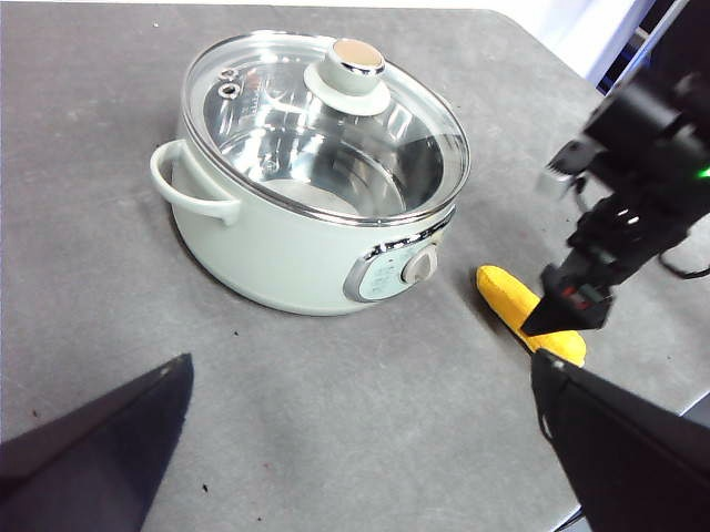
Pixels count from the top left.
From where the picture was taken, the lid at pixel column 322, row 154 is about 51cm away.
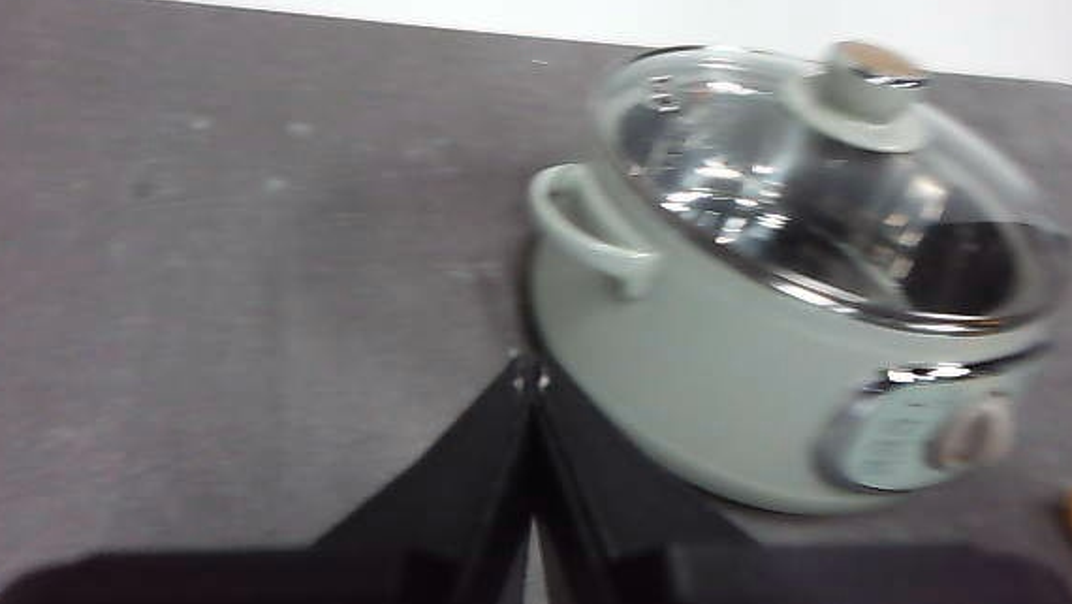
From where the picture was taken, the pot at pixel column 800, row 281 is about 33cm away.
